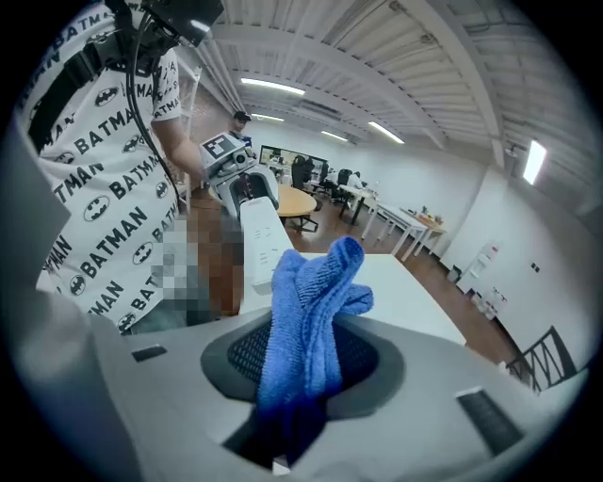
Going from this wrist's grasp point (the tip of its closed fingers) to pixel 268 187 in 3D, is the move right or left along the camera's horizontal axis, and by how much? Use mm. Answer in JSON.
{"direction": "left", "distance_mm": 56}

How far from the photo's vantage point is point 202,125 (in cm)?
261.7

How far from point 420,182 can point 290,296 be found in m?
4.612

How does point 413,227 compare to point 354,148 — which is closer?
point 413,227

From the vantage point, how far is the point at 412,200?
3284 mm

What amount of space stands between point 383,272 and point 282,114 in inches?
250.77

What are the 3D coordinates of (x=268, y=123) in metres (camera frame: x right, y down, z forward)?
(-1.323, -4.503, 4.548)

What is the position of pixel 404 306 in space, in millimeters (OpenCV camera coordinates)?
(387, 257, 442)

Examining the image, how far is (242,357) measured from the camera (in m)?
0.065

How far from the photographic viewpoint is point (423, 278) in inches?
78.23

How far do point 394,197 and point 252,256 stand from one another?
480.0 cm

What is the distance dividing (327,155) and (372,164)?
1.913m

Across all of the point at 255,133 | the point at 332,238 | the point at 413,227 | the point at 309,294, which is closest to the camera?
the point at 309,294

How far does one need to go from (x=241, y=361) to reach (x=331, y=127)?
264.04 inches

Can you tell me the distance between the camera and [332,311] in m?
0.091

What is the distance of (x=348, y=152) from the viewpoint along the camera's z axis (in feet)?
17.603

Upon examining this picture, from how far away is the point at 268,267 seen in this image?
0.449 feet

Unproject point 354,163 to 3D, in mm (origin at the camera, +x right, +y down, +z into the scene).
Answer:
(2148, -3154, 5287)

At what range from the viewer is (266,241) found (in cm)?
16.4

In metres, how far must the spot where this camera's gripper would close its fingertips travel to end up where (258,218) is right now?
0.136

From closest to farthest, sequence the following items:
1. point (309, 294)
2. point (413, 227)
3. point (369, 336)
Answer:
point (369, 336), point (309, 294), point (413, 227)

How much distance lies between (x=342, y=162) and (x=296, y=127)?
2384mm

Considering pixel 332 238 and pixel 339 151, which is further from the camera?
pixel 339 151

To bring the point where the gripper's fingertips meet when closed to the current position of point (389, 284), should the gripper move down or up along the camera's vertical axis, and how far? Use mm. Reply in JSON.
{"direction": "down", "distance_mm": 142}

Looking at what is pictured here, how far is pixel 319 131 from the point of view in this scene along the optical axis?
15.952 ft

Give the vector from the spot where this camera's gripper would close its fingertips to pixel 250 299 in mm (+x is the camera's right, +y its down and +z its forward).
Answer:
(-141, 117, 259)

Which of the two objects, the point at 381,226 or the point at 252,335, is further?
the point at 381,226
